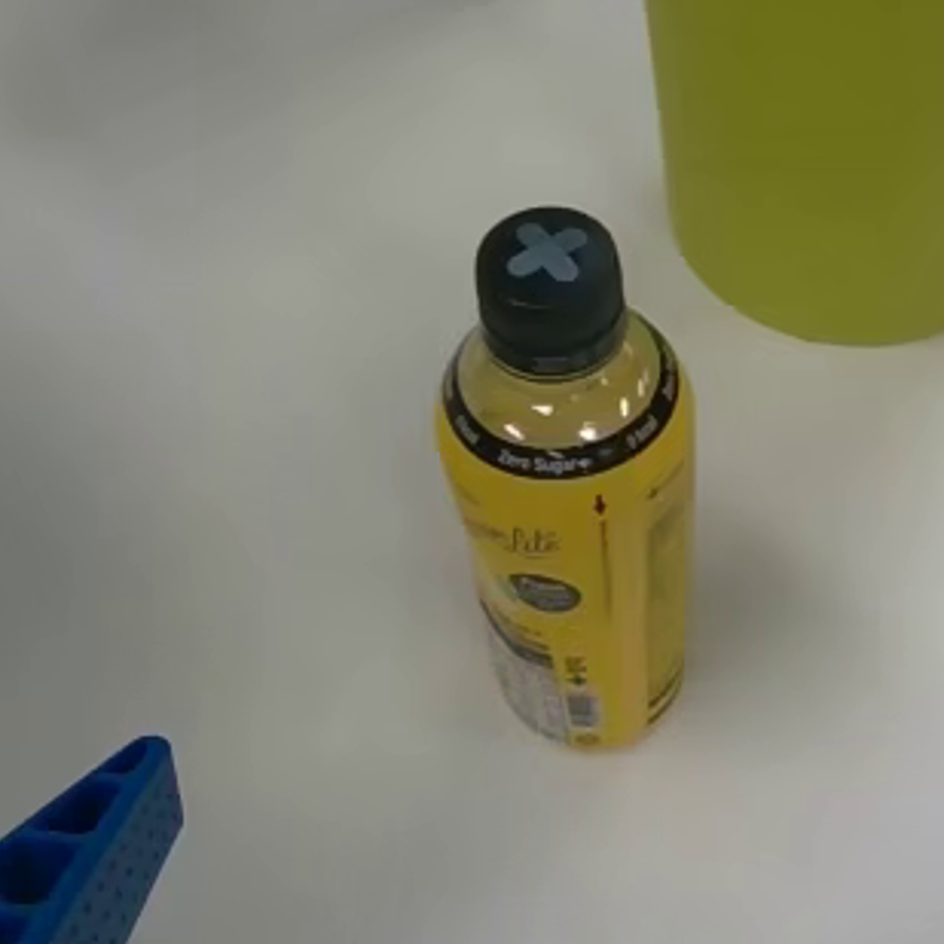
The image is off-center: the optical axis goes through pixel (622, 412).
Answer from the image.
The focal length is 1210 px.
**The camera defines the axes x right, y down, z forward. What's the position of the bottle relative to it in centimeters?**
(-1.2, 0.7, 26.3)

